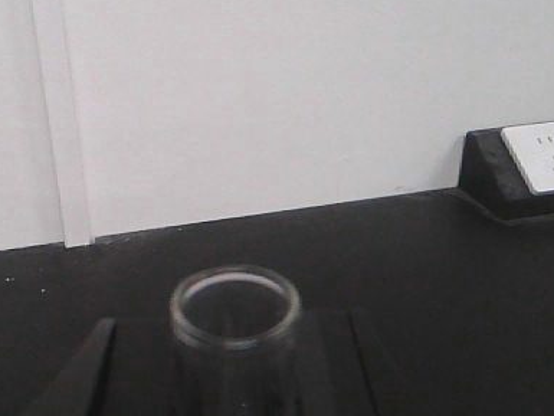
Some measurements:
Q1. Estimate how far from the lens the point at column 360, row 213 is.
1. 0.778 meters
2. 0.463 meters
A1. 1. 0.778 meters

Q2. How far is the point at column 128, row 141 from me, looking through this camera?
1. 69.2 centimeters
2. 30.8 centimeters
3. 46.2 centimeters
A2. 1. 69.2 centimeters

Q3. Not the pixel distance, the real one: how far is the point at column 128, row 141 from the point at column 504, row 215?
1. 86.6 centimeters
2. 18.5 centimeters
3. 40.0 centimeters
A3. 3. 40.0 centimeters

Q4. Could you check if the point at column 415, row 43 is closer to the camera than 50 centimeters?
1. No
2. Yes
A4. 1. No

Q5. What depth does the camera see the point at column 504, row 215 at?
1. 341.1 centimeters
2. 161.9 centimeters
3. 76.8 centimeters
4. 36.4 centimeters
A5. 3. 76.8 centimeters

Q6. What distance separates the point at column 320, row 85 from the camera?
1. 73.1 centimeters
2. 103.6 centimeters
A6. 1. 73.1 centimeters

